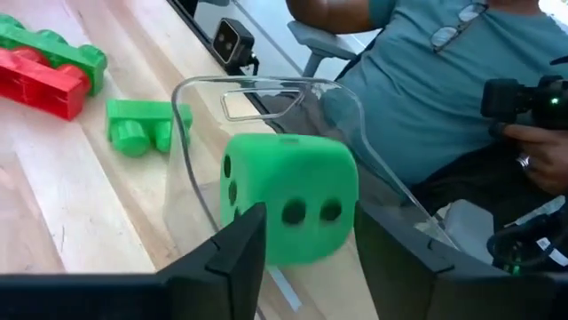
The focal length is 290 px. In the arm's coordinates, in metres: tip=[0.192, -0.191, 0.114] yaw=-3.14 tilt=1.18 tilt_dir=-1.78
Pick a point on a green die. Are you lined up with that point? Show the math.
Green die: pixel (293, 200)
Where the gripper would land if lowered straight down: (216, 311)
Error right in the picture ≈ 0.003 m
Error up in the picture ≈ 0.023 m
Picture right, in the arm's axes = (cos(yaw), sin(yaw)) = (cos(-3.14), sin(-3.14)) = (-1.000, -0.002)
Picture up, in the arm's axes = (-sin(yaw), cos(yaw)) = (0.002, -1.000)
Move = error right × picture right + error up × picture up = 0.003 × (-1.000, -0.002) + 0.023 × (0.002, -1.000) = (-0.003, -0.023) m
Target = tip + move = (0.192, -0.191) + (-0.003, -0.023) = (0.189, -0.214) m
Distance to move = √((-0.003)² + (-0.023)²) = 0.023 m
Lined up (within 0.02 m)? 0.023 ≥ 0.02, so no
